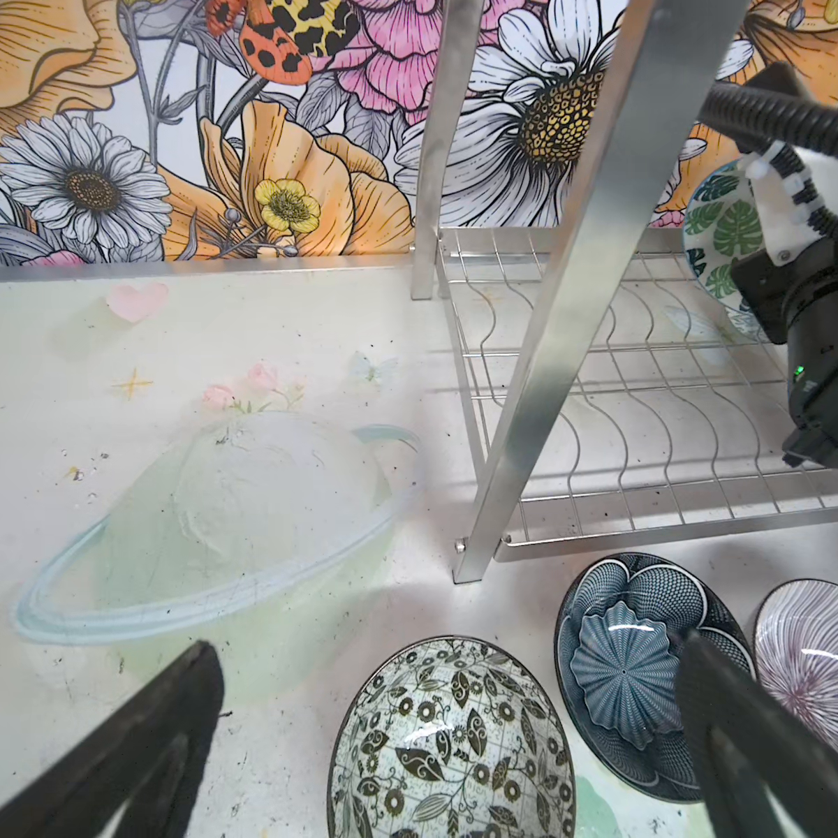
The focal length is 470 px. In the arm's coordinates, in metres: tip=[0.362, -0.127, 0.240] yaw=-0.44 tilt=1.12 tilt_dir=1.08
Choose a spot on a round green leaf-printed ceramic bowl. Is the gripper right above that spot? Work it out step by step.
Round green leaf-printed ceramic bowl: at (452, 758)
Spot straight below the gripper: (409, 749)
Gap right in the image ≈ 0.025 m
Gap up in the image ≈ -0.004 m
Image right, in the arm's axes = (cos(yaw), sin(yaw)) = (cos(-0.44), sin(-0.44)) = (0.905, -0.426)
Image up, in the arm's axes = (-sin(yaw), cos(yaw)) = (0.426, 0.905)
Move = gap right × image right + gap up × image up = 0.025 × (0.905, -0.426) + (-0.004) × (0.426, 0.905) = (0.021, -0.014) m
Target = tip + move = (0.362, -0.127) + (0.021, -0.014) = (0.383, -0.141) m
Length of the move = √(0.021² + (-0.014)²) = 0.025 m
Lined up (within 0.02 m)? 0.025 ≥ 0.02, so no
